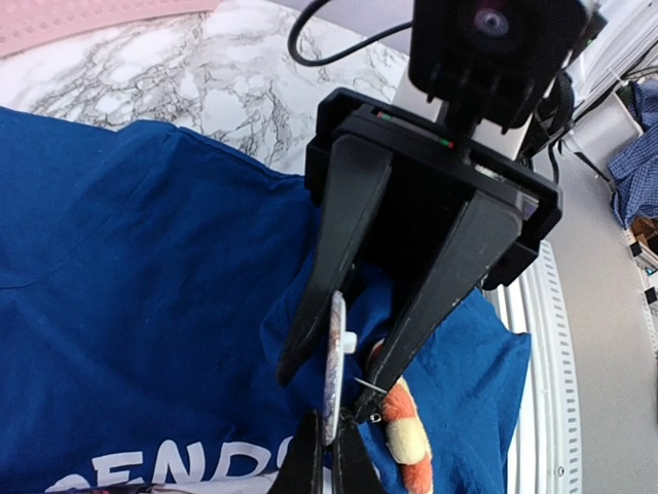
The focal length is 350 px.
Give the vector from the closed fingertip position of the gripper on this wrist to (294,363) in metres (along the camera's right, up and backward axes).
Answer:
(-0.009, 0.018, -0.003)

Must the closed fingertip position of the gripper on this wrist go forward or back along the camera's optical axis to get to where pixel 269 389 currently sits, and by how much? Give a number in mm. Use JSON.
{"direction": "forward", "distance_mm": 84}

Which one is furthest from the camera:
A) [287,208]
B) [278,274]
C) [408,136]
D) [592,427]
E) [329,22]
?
[329,22]

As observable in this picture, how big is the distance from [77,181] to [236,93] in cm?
16.2

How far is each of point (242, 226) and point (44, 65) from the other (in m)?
0.259

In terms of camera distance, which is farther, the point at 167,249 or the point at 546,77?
the point at 167,249

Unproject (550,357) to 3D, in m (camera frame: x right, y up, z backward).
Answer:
(0.235, -0.121, -0.302)

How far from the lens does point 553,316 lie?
0.335 m

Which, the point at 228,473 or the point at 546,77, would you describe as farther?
the point at 228,473

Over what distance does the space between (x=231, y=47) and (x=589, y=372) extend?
0.552 meters

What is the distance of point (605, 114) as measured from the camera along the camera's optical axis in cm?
53.1

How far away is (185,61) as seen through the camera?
0.289 m

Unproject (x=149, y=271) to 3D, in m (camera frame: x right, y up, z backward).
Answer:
(-0.103, -0.017, -0.186)

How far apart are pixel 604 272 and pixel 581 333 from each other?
179 millimetres

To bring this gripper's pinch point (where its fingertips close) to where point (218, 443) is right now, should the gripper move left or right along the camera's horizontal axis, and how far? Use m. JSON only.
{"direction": "left", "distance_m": 0.055}

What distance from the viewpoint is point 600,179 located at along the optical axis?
25.64 inches

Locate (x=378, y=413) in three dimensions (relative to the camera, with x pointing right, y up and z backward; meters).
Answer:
(0.018, -0.058, -0.109)

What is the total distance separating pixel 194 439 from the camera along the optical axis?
14.9cm

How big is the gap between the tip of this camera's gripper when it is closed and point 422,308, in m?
0.043

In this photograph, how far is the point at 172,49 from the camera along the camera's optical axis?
291mm

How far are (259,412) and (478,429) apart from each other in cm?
15.6

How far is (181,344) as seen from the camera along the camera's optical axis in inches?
6.89

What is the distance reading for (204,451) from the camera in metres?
0.147

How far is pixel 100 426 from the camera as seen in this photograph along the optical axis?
13.5 centimetres

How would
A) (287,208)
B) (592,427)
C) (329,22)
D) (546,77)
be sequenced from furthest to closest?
1. (329,22)
2. (592,427)
3. (287,208)
4. (546,77)

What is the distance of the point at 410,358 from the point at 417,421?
3.2 centimetres
